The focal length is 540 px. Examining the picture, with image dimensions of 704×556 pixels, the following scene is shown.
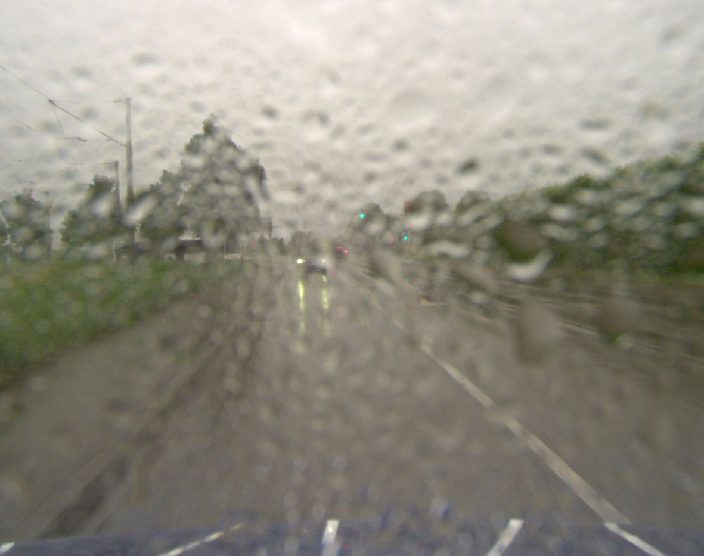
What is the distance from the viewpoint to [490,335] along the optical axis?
31.1ft

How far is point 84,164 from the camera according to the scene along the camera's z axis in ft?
110

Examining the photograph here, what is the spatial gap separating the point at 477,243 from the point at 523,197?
7.50m

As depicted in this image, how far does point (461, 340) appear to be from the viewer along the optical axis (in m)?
9.11

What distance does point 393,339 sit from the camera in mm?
9416

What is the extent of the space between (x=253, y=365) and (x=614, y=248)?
1664 centimetres

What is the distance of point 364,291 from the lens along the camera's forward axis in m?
18.7

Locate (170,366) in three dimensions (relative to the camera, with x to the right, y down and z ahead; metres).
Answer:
(-2.42, 1.15, 7.15)

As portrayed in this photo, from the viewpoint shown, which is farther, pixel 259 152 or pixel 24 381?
pixel 259 152

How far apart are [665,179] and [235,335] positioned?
556 inches

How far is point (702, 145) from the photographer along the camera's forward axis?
1541cm

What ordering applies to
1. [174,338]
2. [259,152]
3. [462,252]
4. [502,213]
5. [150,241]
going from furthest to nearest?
[150,241], [462,252], [502,213], [259,152], [174,338]

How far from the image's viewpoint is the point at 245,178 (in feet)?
74.8

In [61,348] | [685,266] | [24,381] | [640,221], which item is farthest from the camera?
[640,221]

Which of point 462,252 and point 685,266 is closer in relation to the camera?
point 685,266

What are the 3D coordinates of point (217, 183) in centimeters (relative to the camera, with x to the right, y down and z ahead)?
(-625, -434, 2452)

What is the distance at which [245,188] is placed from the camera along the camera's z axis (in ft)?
75.9

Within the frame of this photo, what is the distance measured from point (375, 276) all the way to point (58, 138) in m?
14.8

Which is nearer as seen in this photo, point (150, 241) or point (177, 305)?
point (177, 305)

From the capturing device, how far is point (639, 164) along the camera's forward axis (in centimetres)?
1950

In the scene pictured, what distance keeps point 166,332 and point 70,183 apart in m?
28.2

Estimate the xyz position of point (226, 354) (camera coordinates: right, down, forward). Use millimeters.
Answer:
(-2008, 1194, 8599)

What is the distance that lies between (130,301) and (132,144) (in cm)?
1240
